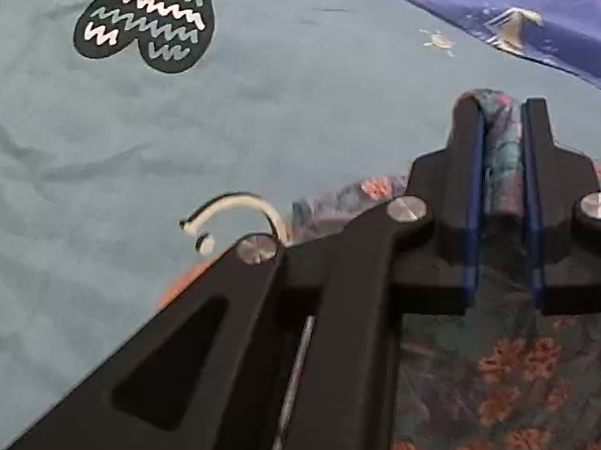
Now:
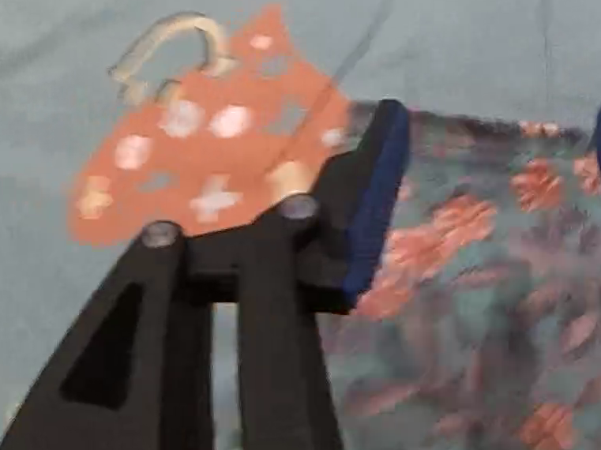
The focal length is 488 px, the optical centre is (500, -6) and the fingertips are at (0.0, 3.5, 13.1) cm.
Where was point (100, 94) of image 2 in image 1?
[169, 237]
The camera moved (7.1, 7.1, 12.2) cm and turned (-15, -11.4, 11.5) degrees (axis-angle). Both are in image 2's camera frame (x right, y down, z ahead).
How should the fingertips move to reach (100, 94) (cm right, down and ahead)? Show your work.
Match in image 1: (169, 237)
Lens distortion: too large to triangulate
Depth ≈ 18.1 cm
Right of the camera ≈ -20.3 cm
Down from the camera ≈ 5.1 cm
From the fingertips = (right, down, depth) − fingertips = (-20.3, 5.1, 18.1) − (0.0, 3.5, 13.1) = (-20.3, 1.6, 5.0) cm
If I closed now, would that point be between the fingertips? no
